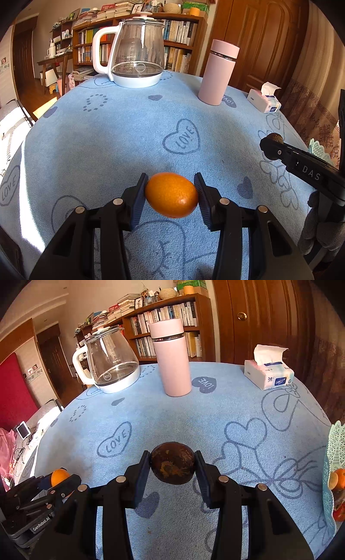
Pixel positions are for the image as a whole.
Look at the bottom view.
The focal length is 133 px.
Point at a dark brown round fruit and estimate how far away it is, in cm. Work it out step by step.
Position in the image: (172, 463)
Endpoints: (150, 463), (194, 463)
Size in the image = 194 - 150 = 44 px
Physical size ≈ 3.7 cm
Distance from the camera = focal length · physical size / size in the image = 133 · 3.7 / 44 = 11.2 cm
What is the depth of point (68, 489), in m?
0.107
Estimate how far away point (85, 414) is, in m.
0.288
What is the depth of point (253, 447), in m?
0.161
